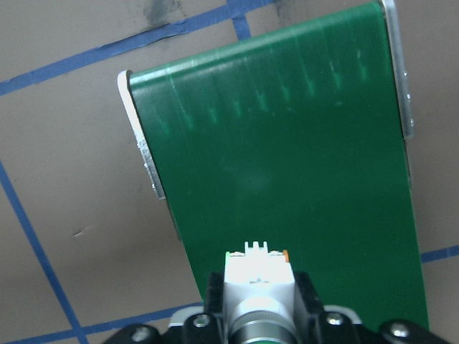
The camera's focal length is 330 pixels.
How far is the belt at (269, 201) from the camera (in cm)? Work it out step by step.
Physical span ≈ 15.1 cm
Endpoints: (176, 228), (408, 162)
Span in the image = √((408 − 176)² + (228 − 162)²) = 241 px
Depth = focal length × physical span ÷ span in the image = 330 × 15.1 ÷ 241 = 20.7 cm
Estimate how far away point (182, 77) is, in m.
0.20
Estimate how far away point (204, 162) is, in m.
0.21
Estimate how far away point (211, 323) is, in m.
0.11
